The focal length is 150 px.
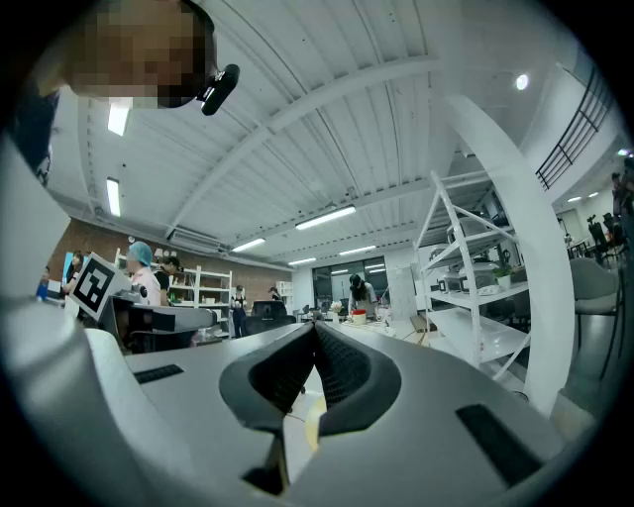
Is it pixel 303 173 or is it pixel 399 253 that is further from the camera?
pixel 399 253

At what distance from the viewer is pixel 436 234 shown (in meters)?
1.838

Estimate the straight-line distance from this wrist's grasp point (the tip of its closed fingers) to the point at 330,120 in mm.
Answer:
1931

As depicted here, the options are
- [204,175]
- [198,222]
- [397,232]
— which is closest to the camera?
[204,175]

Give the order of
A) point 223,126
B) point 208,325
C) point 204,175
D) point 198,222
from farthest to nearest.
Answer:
point 198,222 > point 204,175 > point 223,126 > point 208,325

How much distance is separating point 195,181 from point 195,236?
2132 mm

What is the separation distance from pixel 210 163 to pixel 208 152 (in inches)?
7.96

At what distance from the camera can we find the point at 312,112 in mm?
1242

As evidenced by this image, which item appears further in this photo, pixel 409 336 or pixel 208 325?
pixel 409 336

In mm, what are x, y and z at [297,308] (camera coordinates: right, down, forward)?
(-731, 2153, 5332)

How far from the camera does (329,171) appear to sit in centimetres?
209.8

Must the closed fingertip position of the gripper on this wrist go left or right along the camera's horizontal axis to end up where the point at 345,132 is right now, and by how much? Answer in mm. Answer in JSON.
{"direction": "right", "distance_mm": 335}

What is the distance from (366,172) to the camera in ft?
7.020

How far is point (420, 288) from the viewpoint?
4.445m

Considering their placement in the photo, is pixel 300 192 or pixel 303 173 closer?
pixel 303 173

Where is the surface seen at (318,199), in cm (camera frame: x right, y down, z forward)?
(2.0, -96.4, 274.5)

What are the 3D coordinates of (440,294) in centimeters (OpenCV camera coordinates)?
(155.0, 55.7, 154.2)

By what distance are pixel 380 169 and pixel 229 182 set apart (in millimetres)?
2407

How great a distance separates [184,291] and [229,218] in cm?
251.4

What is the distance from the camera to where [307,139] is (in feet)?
5.124

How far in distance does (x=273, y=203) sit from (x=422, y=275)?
10.105 ft

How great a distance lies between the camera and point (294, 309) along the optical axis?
17.639ft

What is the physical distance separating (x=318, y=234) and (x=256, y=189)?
7.640 feet

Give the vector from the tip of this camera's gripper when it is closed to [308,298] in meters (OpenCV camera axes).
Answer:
(-0.312, 1.688, 5.168)

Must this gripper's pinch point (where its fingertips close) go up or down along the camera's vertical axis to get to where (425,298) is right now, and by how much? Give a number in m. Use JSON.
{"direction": "down", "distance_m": 0.822}

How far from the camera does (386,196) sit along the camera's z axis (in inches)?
97.10

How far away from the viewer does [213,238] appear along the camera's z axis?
3811 mm
